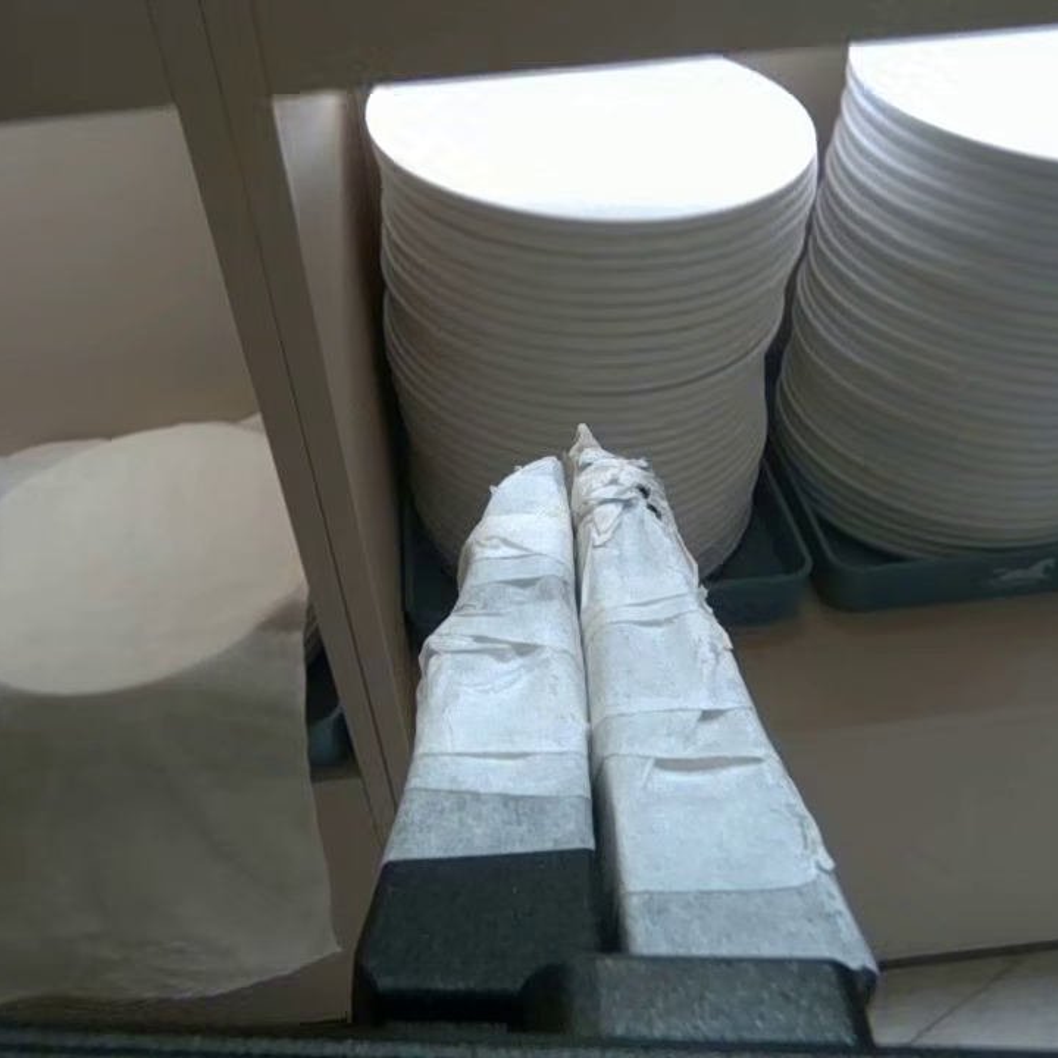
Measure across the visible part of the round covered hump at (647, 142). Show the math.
Actual span ≈ 21.6 cm
Edge pixels: (393, 164), (811, 129)
Span in pixels = √((811 - 393)² + (164 - 129)²) = 419 px
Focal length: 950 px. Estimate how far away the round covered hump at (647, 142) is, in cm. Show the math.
Distance from the camera = focal length · actual span / span in pixels = 950 · 21.6 / 419 = 49.0 cm
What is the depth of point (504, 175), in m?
0.453
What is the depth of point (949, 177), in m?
0.474
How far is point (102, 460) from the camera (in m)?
0.664
